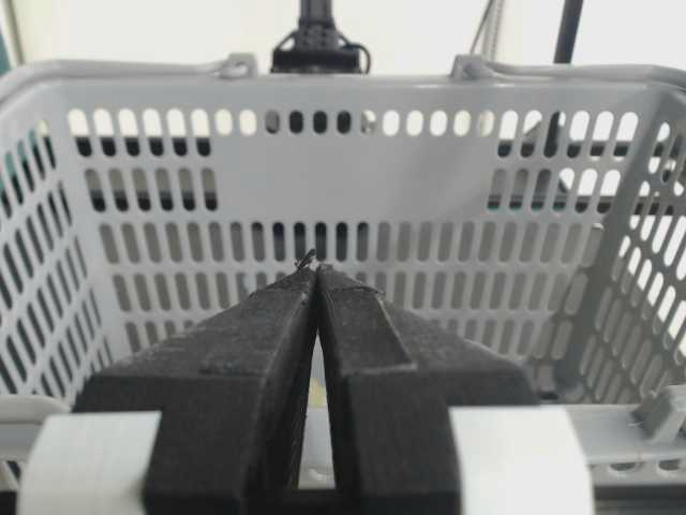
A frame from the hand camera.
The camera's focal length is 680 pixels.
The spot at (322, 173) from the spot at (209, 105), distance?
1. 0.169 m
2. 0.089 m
2
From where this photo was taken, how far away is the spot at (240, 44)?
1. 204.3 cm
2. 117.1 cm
2
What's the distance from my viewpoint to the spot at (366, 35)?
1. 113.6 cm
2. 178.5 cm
1
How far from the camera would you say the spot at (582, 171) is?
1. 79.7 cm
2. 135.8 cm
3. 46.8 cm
3
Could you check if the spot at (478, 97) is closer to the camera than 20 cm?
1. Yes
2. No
2
